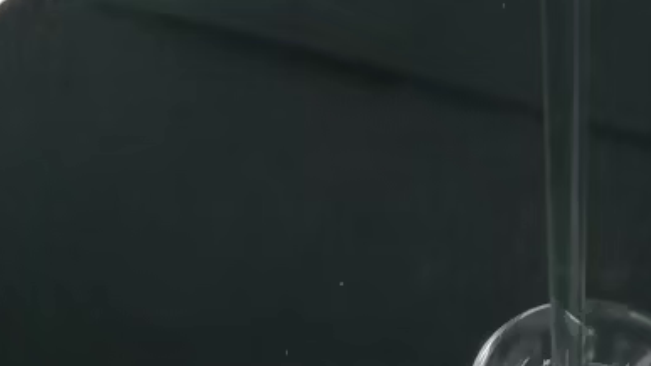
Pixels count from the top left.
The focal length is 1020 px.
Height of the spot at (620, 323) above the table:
90 mm
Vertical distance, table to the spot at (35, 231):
0 mm
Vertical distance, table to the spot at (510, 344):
91 mm
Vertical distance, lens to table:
330 mm
